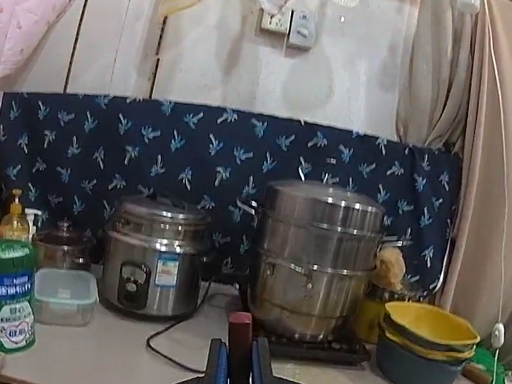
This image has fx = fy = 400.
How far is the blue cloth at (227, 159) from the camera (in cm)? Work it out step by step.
True size ≈ 39.4 cm
Opposite edges: (214, 245), (236, 110)
Apparent size = sqrt((236 - 214)^2 + (245 - 110)^2) = 137 px
Depth = focal length * true size / apparent size = 400 * 39.4 / 137 = 115.0 cm
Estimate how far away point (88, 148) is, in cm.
107.1
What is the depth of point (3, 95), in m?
1.004
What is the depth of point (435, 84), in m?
1.082
